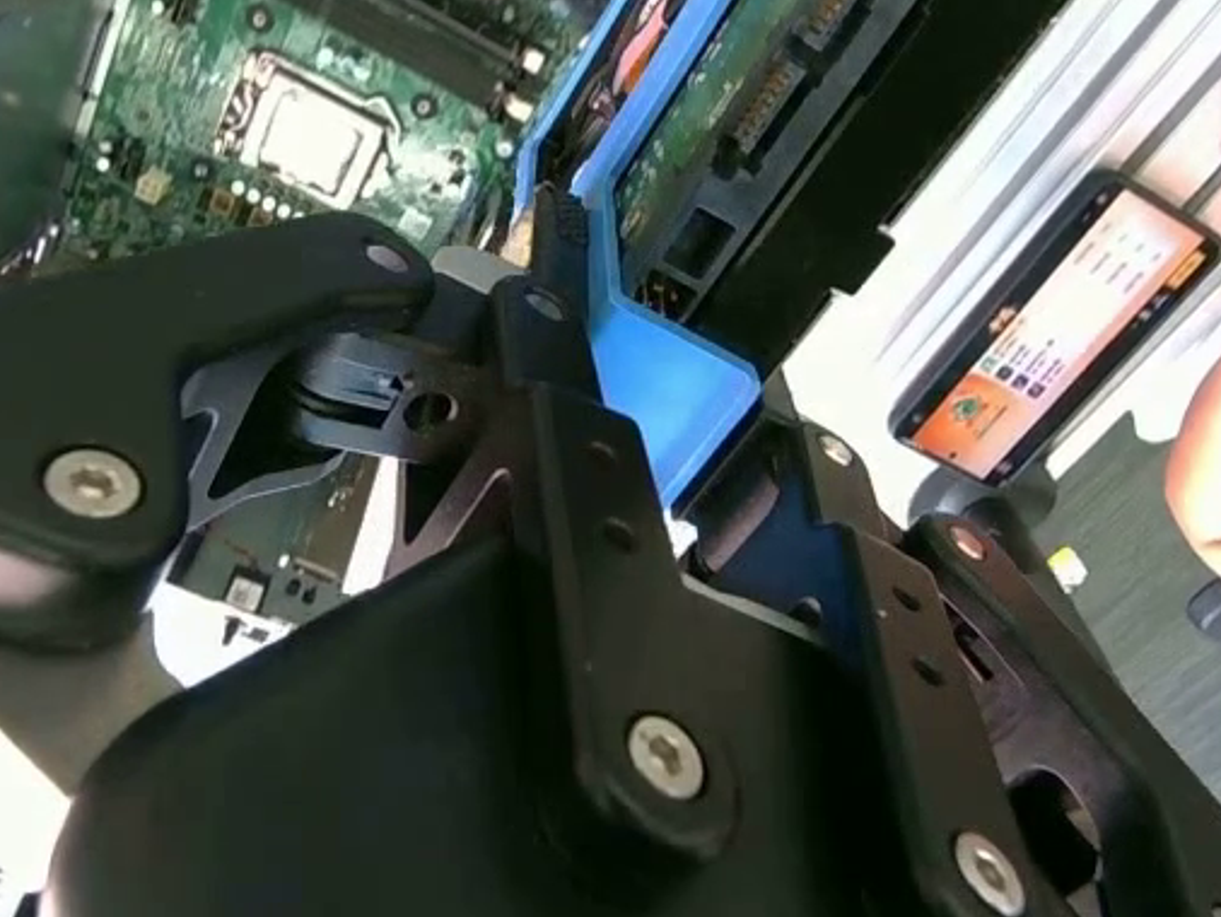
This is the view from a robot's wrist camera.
**As a diptych made by cutting this image in two, which panel omits the phone, right or left?**
Left.

**Relative to the grey part fixture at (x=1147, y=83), is steering to the left a move toward or away from it?**
Away from.

